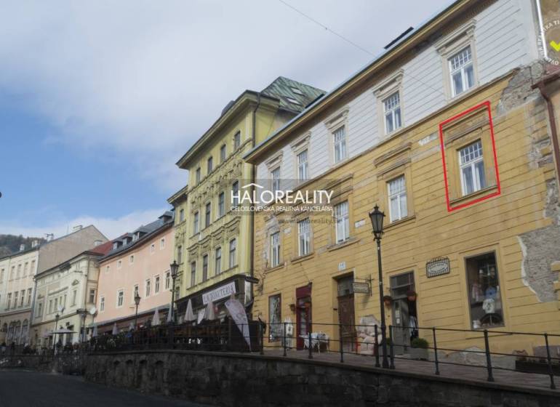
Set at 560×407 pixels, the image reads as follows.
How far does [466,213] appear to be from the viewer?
17141 millimetres

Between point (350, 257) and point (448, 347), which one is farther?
point (350, 257)

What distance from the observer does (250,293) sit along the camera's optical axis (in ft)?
91.4

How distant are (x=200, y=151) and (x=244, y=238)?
34.1 ft

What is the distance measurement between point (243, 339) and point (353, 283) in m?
4.15

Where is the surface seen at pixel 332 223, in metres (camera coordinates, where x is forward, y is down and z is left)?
(23.05, 0.78, -2.03)

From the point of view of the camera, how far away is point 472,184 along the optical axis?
56.9 ft

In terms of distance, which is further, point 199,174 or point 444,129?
point 199,174

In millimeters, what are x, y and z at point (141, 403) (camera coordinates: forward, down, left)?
(17812, 6054, 4186)

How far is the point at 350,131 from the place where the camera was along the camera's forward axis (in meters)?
22.8

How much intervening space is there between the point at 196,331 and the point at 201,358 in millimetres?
1781

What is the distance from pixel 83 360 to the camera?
33688 mm

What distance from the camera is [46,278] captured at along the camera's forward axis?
65.1 m

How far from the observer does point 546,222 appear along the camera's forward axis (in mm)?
14805

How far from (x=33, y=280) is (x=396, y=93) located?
59116mm

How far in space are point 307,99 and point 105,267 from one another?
29.2 m

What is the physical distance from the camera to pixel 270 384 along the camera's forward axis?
16.0 metres

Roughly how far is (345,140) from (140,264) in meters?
29.0

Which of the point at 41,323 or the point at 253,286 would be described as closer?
the point at 253,286

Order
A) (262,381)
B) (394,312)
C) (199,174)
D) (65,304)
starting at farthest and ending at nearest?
(65,304)
(199,174)
(394,312)
(262,381)

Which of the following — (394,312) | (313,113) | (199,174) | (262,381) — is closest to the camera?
(262,381)

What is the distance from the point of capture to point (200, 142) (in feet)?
121

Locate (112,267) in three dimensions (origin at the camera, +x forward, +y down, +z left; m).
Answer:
(54.09, 5.91, 15.38)
